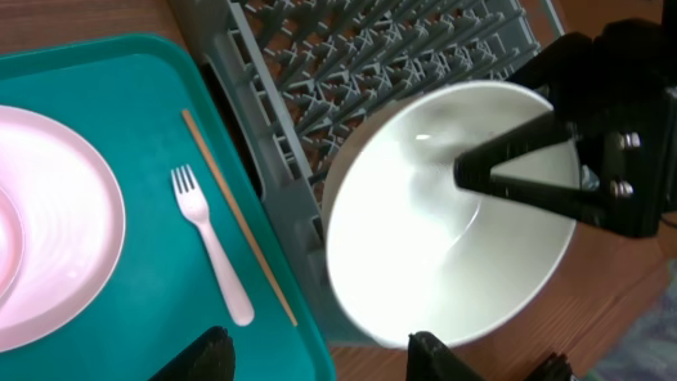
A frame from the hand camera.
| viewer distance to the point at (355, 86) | 51.0 centimeters |
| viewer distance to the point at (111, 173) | 34.4 centimeters |
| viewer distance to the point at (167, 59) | 40.9 centimeters |
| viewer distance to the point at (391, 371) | 46.8 centimeters |
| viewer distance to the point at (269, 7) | 49.2 centimeters |
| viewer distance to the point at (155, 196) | 37.6 centimeters |
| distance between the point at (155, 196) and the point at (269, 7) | 26.4 centimeters |
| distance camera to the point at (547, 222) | 20.3 centimeters |
